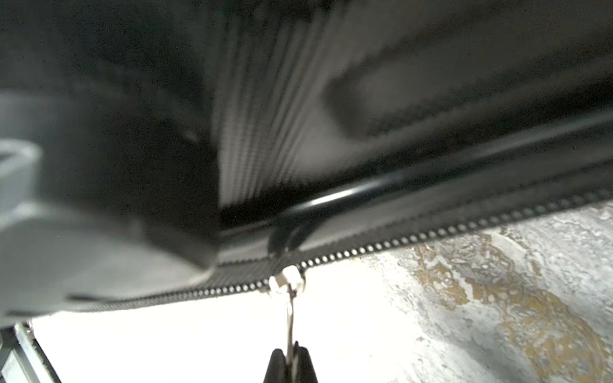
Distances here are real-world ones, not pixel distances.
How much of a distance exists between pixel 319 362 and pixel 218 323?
7.2 centimetres

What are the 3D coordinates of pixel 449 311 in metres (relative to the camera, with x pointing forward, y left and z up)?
(0.149, -0.067, -0.052)

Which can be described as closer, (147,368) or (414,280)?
(414,280)

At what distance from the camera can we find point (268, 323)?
18.5cm

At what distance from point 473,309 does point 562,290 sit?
0.115ft

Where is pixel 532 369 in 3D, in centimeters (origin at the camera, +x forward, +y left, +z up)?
(13.2, -9.3, -6.8)

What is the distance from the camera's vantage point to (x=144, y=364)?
217mm

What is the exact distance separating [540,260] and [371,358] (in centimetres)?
8.7

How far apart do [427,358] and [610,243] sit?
8.8 cm

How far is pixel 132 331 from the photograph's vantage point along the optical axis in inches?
9.04

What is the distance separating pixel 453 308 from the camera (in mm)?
149

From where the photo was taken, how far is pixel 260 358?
181 millimetres

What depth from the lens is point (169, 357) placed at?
20.9cm

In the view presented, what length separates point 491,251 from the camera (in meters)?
0.15

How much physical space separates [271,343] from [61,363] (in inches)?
7.90

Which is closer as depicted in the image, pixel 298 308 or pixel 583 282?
pixel 583 282

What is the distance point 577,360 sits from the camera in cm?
12.7

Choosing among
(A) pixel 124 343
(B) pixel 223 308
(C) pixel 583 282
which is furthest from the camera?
(A) pixel 124 343

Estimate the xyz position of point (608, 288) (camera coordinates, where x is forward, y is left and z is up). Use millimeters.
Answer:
(130, -120, -36)

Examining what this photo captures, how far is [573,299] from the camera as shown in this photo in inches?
5.23

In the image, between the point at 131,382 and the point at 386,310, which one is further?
the point at 131,382

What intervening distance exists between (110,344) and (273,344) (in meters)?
0.14

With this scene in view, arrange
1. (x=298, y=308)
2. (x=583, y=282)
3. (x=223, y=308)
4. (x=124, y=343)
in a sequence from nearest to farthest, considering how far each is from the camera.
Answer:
(x=583, y=282)
(x=298, y=308)
(x=223, y=308)
(x=124, y=343)
